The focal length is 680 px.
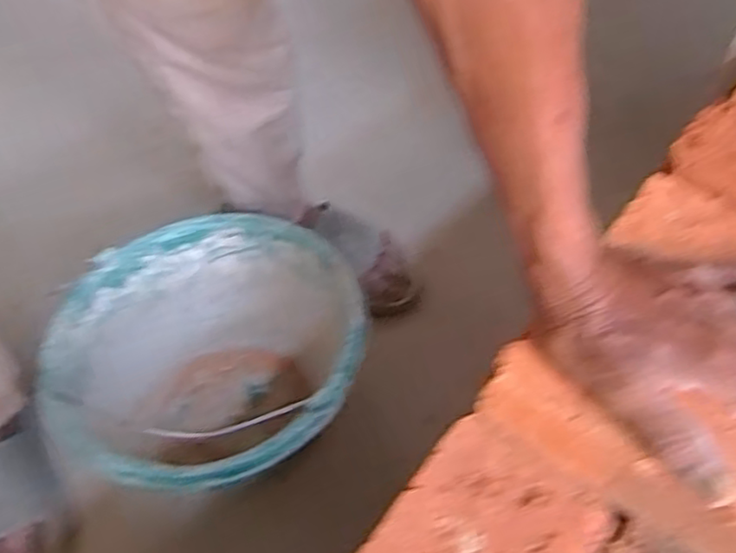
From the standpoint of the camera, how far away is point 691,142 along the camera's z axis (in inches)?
18.17

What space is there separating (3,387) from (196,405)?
19.4cm

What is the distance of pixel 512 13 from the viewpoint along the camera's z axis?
0.26 meters

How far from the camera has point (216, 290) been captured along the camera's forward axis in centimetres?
70.7

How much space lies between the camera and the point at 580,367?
336 mm

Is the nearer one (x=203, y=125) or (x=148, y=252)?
(x=203, y=125)

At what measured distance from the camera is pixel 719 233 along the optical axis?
40.8cm

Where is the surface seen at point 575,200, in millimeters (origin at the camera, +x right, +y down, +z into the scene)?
(95, -35, 313)

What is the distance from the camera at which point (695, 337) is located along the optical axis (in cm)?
32.9

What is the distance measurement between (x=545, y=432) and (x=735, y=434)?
0.09 metres

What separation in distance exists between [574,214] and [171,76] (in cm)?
38.0

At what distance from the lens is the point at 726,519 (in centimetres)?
31.0

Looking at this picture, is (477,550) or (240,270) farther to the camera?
(240,270)

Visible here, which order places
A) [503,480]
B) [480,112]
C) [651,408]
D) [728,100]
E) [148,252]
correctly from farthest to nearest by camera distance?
[148,252] > [728,100] > [503,480] > [651,408] > [480,112]

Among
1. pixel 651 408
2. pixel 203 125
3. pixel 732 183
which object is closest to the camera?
pixel 651 408

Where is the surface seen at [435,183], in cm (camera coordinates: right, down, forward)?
(16.5, -22.9, 167.7)

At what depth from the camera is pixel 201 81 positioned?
56.8 centimetres

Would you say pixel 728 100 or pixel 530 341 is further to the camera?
pixel 728 100

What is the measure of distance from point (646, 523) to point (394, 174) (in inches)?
58.13

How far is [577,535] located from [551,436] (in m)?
0.06

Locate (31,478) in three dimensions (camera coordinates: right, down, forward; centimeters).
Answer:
(-32.3, 19.4, 65.4)

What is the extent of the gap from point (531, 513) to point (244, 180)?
0.43 metres

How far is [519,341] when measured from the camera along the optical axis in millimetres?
359
